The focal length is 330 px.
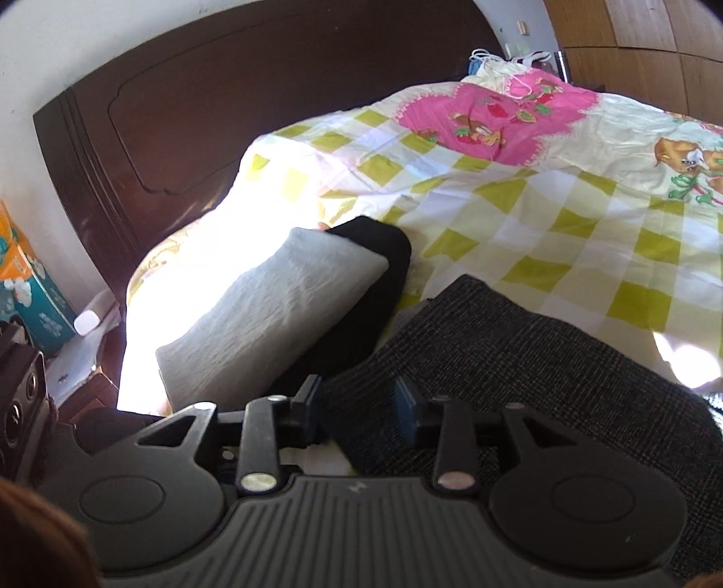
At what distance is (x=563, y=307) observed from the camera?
0.247 meters

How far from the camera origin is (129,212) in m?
0.614

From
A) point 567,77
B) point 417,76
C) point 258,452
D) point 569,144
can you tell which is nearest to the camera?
point 258,452

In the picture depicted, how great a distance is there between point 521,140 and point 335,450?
63.3 centimetres

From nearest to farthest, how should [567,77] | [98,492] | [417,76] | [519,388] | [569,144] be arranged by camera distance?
[98,492] < [519,388] < [569,144] < [417,76] < [567,77]

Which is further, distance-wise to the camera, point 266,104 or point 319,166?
point 266,104

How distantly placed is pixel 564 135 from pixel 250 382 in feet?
2.346

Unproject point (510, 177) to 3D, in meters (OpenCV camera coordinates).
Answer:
(0.211, -0.173, 0.405)

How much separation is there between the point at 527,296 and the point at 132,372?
0.477 metres

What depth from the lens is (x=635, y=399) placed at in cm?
14.1

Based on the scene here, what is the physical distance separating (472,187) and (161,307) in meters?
0.470

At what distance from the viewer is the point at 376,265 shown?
0.966 ft

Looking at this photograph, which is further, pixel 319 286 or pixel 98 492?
pixel 319 286

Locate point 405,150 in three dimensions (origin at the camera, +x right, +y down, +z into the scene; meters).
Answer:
(0.084, -0.267, 0.541)

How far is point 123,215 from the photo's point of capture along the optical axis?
1.996 ft

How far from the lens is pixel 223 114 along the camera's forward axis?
0.659 m

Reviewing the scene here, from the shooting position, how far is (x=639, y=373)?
14.9 centimetres

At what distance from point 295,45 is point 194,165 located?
0.423 metres

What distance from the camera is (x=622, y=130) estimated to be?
532 millimetres

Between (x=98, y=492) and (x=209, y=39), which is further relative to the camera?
(x=209, y=39)

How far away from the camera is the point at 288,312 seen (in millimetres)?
282

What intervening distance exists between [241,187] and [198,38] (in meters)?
0.456

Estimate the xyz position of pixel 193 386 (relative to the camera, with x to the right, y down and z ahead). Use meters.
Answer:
(-0.140, 0.071, 0.258)
